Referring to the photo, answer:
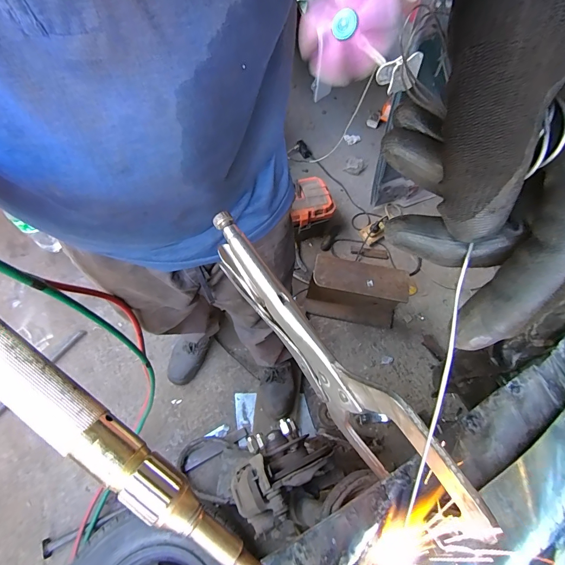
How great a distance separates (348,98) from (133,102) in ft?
6.64

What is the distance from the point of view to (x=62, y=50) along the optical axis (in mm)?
180

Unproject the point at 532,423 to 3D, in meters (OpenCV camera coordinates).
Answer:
(0.192, 0.108, 0.261)

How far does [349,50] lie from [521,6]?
1.18 metres

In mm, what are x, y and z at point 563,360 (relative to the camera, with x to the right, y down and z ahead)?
(251, 69, 303)

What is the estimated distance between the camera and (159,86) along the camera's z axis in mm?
211

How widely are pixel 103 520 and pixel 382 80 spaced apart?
1629 mm

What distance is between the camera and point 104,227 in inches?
12.65

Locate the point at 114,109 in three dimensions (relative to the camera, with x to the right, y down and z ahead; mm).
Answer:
(-107, -111, 217)

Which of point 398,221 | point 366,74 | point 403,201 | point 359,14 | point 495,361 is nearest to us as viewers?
point 398,221

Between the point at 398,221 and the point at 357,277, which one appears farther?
the point at 357,277

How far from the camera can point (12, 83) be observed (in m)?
0.18

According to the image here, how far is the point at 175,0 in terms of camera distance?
17.5 cm

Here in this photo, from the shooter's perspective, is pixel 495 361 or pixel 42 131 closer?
pixel 42 131

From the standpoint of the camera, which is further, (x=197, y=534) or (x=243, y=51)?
(x=243, y=51)

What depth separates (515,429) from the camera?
0.25 meters

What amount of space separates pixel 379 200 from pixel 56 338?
1.48 m

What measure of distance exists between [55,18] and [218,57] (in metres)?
0.09

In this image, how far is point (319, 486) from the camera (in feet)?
2.44

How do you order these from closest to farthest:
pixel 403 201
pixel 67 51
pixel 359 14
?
pixel 67 51 < pixel 359 14 < pixel 403 201

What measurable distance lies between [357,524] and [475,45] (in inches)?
9.46

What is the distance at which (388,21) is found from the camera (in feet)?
3.42

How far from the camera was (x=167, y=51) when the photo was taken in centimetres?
19.3
